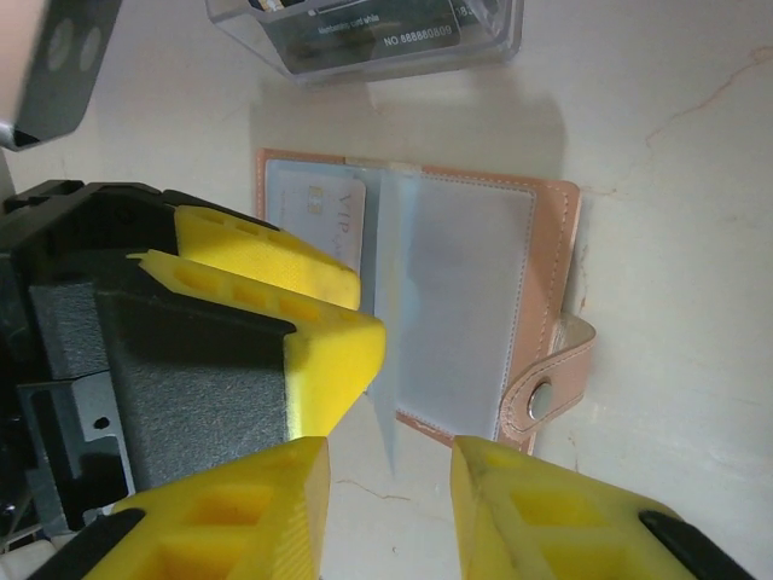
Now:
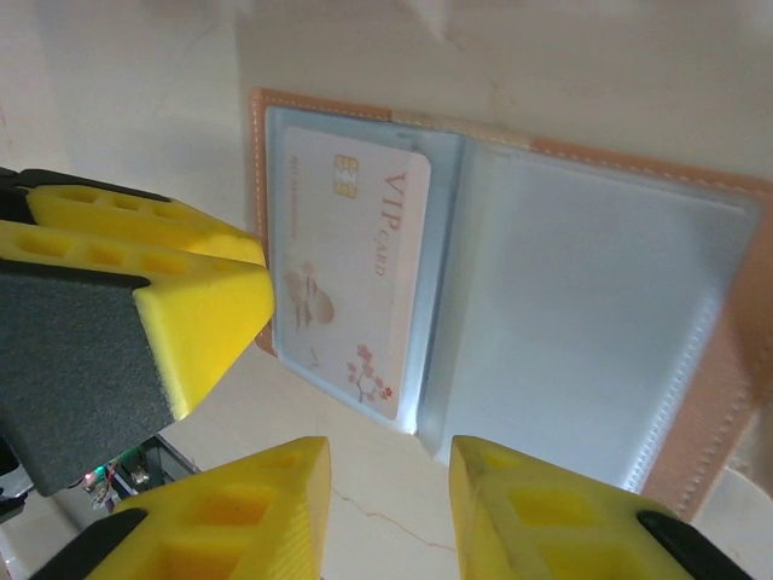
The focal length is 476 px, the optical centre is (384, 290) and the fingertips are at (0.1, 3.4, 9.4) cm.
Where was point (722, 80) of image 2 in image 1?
[514, 126]
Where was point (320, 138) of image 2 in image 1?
[299, 176]
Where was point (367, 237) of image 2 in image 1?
[329, 240]
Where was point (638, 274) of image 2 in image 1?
[486, 247]
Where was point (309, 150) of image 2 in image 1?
[293, 185]
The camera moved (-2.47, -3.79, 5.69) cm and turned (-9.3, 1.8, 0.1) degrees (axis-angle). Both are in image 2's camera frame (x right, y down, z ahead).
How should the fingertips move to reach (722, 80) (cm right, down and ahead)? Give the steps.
Same point in image 1: (514, 126)
Lens distortion: small
Corrected for the turn = (514, 126) rotated by (9.3, -1.8, -0.1) degrees = (507, 35)
Parallax in x = 507 - 722 = -215 px
Pixels from centre = 507 - 384 = 123 px
Depth = (focal length · move right - pixels from centre · move ahead) / parallax = (476 · (-2.47) - 123 · 5.69) / (-215) = (-1175.72 - 699.87) / (-215) = -1875.59 / (-215) = 8.7 cm
Right of the camera = (x - centre x) · depth / focal length = (722 - 384) · 8.7 / 476 = 6.2 cm
Down from the camera = (y - centre y) · depth / focal length = (80 - 290) · 8.7 / 476 = -3.8 cm
Offset = (right, down, depth) - fingertips = (6.2, -3.8, 8.7) - (0.1, 3.4, 9.4) = (6.1, -7.2, -0.7) cm
Between the fingers? no
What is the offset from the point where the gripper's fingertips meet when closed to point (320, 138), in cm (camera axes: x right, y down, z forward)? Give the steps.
Same point in image 1: (299, 176)
Lens distortion: small
Corrected for the turn = (299, 176) rotated by (9.3, -1.8, -0.1) degrees = (278, 89)
Parallax in y = 89 - 138 = -49 px
Pixels from centre = 89 - 290 = -201 px
Depth = (focal length · move down - pixels from centre · move ahead) / parallax = (476 · (-3.79) - (-201) · 5.69) / (-49) = (-1804.04 - (-1143.69)) / (-49) = -660.35 / (-49) = 13.5 cm
Right of the camera = (x - centre x) · depth / focal length = (320 - 384) · 13.5 / 476 = -1.8 cm
Down from the camera = (y - centre y) · depth / focal length = (138 - 290) · 13.5 / 476 = -4.3 cm
Offset = (right, down, depth) - fingertips = (-1.8, -4.3, 13.5) - (0.1, 3.4, 9.4) = (-1.9, -7.7, 4.1) cm
Between the fingers? no
